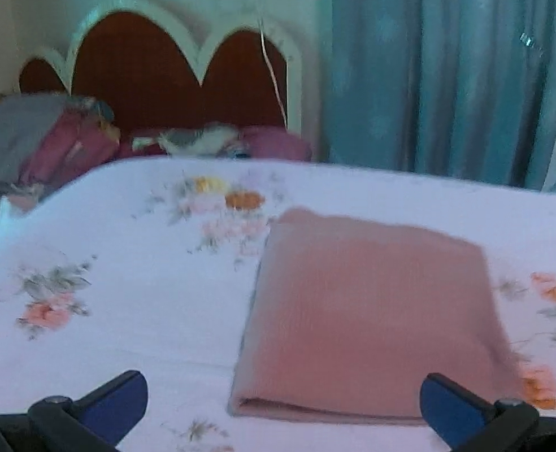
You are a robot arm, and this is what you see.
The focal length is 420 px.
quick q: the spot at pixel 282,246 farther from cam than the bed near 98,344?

yes

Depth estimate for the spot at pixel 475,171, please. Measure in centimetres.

144.7

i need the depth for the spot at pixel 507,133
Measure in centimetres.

131.3

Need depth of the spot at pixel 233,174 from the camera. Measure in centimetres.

67.9

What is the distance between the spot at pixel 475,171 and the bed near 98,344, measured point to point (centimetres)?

143.8

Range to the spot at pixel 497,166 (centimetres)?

138.7

